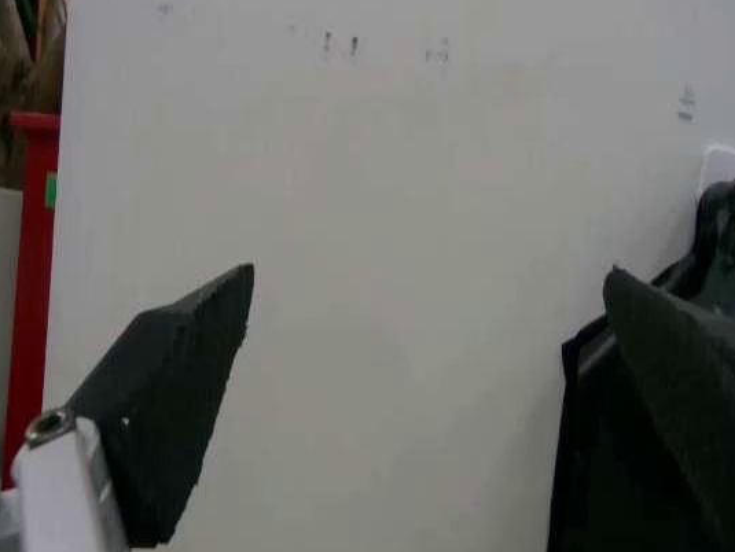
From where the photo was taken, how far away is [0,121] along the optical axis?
0.845 meters

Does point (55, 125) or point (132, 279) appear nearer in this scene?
point (132, 279)

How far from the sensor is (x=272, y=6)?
1.656ft

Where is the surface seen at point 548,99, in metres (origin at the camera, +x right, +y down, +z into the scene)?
(0.202, -0.147, 0.483)

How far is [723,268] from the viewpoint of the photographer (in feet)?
1.416

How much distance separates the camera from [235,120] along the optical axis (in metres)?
0.513

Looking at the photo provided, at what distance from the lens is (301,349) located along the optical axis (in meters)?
0.514

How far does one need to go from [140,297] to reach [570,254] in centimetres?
49.4

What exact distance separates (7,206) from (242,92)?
0.502 metres

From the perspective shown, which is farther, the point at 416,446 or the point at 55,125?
the point at 55,125

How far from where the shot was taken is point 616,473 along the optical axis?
1.478 ft

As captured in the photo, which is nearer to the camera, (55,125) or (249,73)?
(249,73)

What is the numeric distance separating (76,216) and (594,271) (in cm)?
59.6

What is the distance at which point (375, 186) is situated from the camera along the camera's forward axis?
502mm

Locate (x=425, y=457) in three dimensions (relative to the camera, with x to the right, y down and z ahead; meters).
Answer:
(0.067, 0.157, 0.505)

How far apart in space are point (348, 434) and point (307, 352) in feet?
0.281

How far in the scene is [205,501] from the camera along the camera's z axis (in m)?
0.528

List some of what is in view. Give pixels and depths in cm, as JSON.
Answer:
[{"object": "bag", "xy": [613, 500], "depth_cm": 45.2}]
